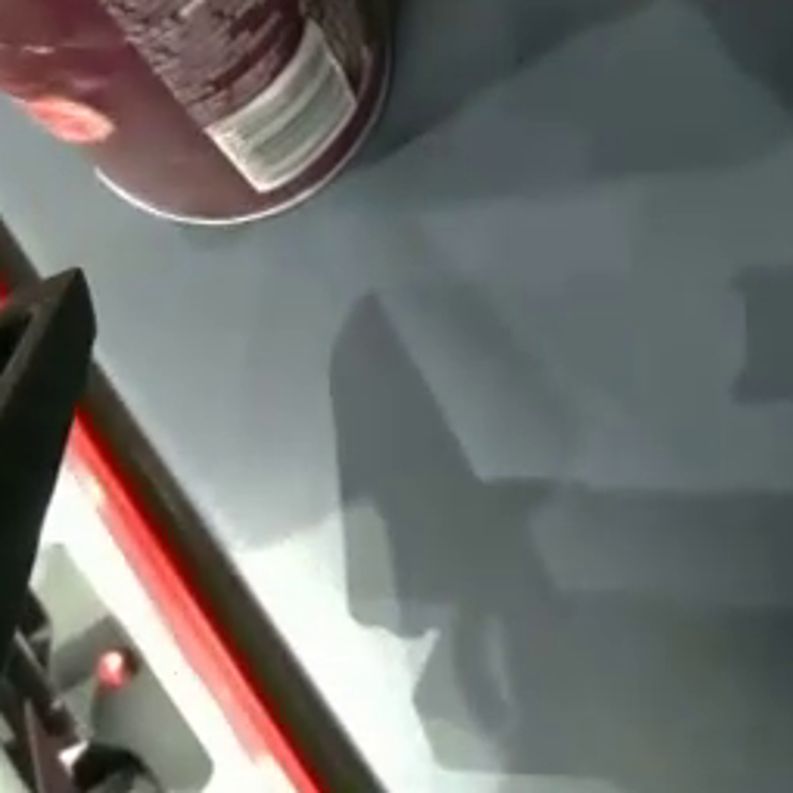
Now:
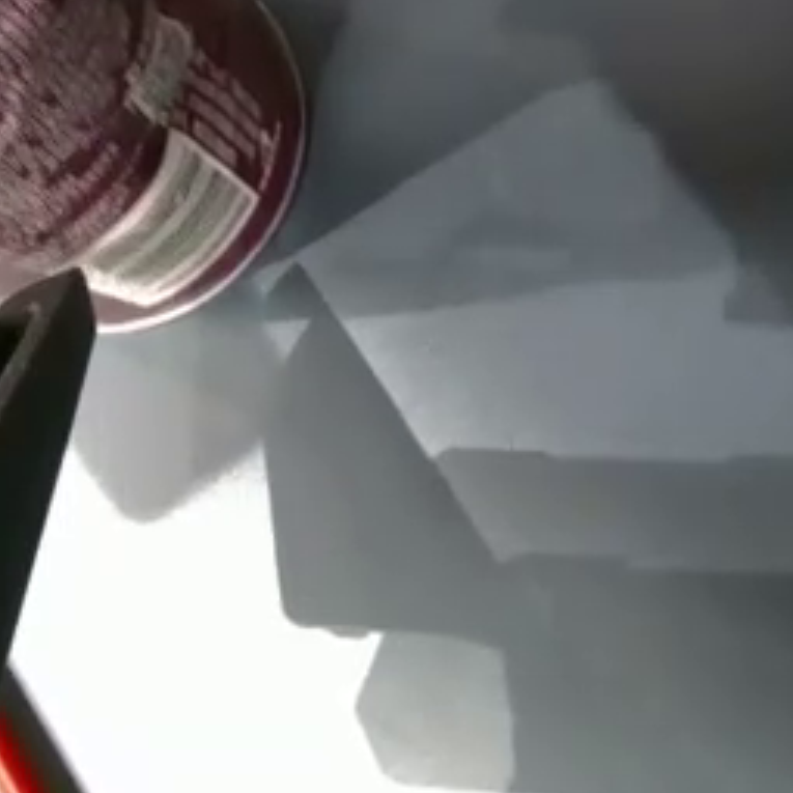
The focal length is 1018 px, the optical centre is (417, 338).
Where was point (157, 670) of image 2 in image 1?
[270, 492]
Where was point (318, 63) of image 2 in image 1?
[400, 1]
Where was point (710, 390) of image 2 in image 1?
[731, 250]
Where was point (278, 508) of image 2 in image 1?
[373, 355]
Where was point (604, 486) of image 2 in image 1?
[647, 329]
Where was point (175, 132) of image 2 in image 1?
[311, 21]
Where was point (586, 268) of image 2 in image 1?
[626, 157]
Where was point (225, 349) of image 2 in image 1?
[326, 228]
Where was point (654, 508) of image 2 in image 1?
[688, 345]
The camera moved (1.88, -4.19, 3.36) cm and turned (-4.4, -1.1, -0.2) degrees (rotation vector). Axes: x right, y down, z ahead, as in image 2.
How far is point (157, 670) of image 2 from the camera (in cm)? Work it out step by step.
In image 1: (270, 492)
Lens distortion: small
Corrected for the turn = (270, 492) rotated by (4.4, 1.1, 0.2) degrees = (291, 412)
Shift in y = 412 - 670 = -258 px
Pixels from centre = 412 - 338 = 74 px
Depth = (focal length · move down - pixels from centre · move ahead) / shift = (1018 · (-4.19) - 74 · 3.36) / (-258) = (-4265.42 - 248.64) / (-258) = -4514.06 / (-258) = 17.5 cm
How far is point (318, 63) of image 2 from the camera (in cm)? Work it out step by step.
In image 1: (400, 1)
Lens distortion: small
Corrected for the turn = (400, 1) rotated by (4.4, 1.1, 0.2) degrees = (421, -88)
Shift in y = -88 - 63 = -151 px
Pixels from centre = -88 - 338 = -426 px
Depth = (focal length · move down - pixels from centre · move ahead) / shift = (1018 · (-4.19) - (-426) · 3.36) / (-151) = (-4265.42 - (-1431.36)) / (-151) = -2834.06 / (-151) = 18.8 cm
